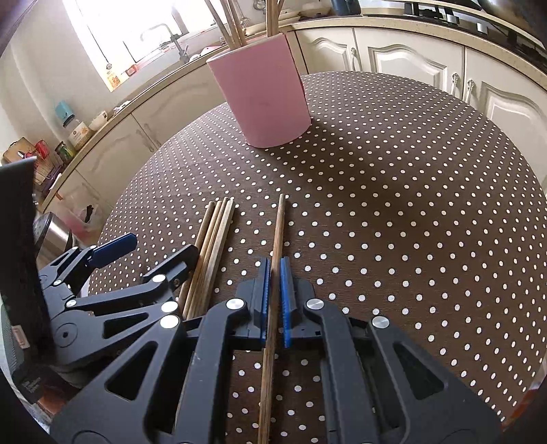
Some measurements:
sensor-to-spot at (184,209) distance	207 mm.
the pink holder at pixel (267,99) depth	180 mm.
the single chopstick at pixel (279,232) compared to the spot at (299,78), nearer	The single chopstick at pixel (279,232).
